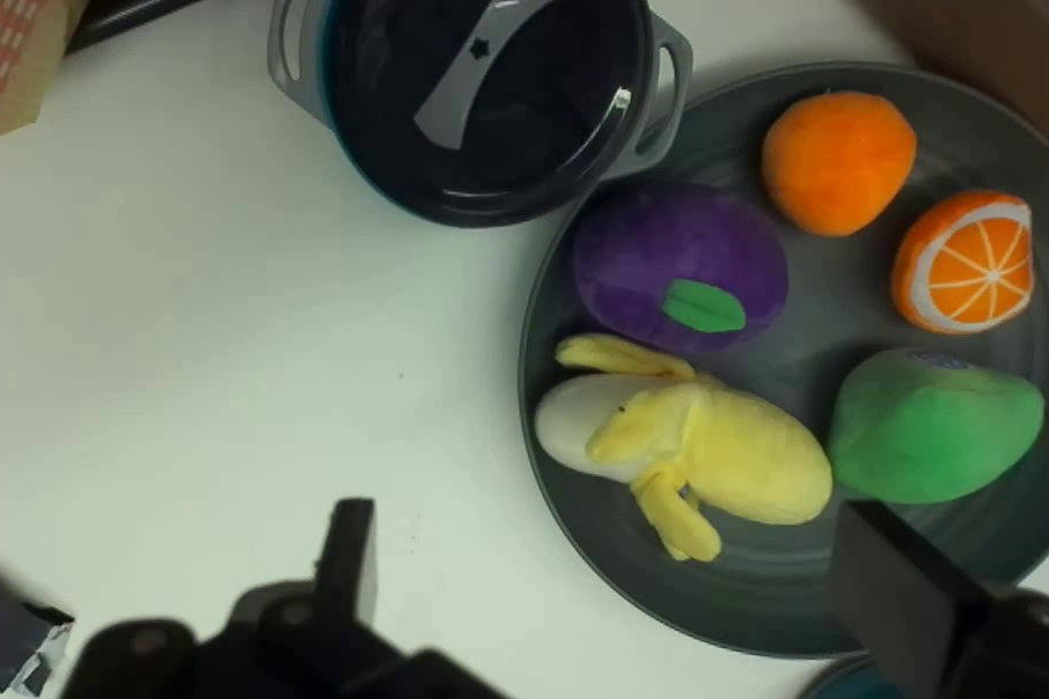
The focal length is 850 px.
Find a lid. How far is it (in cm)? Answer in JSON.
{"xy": [507, 107], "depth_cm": 29.0}
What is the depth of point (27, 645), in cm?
41.8
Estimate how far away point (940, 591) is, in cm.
12.6
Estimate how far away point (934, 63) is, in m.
0.350
